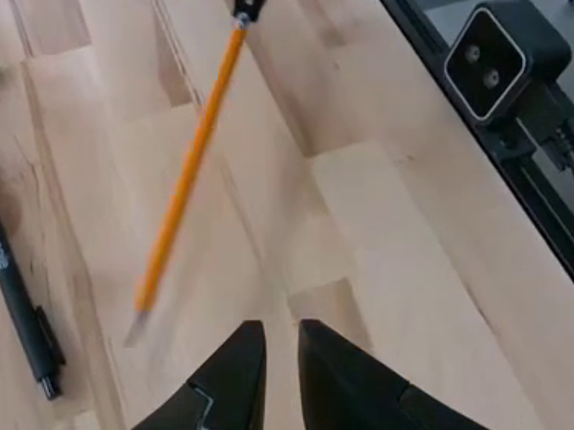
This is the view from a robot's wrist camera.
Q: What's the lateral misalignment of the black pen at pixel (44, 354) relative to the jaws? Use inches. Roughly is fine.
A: left 4 inches
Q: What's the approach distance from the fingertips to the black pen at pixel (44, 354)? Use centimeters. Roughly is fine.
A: 9 centimeters
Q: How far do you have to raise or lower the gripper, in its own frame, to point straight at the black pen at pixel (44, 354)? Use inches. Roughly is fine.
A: down 2 inches
